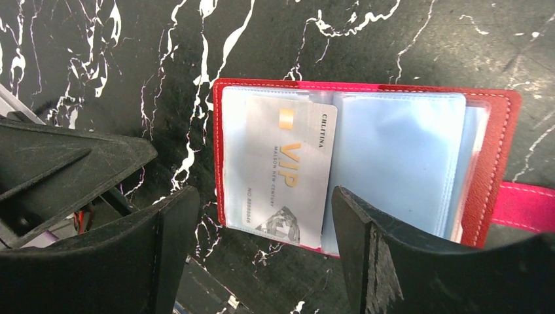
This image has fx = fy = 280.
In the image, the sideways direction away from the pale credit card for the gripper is left.
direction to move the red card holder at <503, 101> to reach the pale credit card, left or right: left
